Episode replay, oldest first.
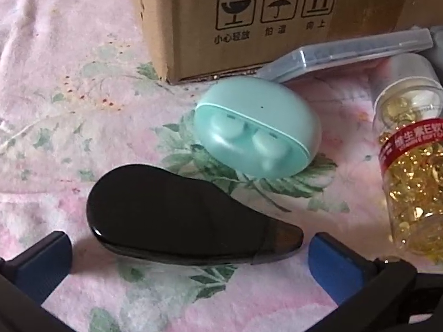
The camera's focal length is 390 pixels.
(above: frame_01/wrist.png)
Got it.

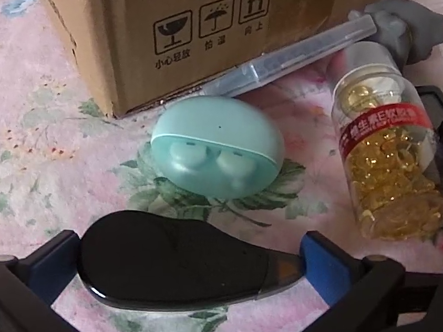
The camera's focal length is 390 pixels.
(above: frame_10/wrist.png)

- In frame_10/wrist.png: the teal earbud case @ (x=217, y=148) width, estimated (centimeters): 5.8
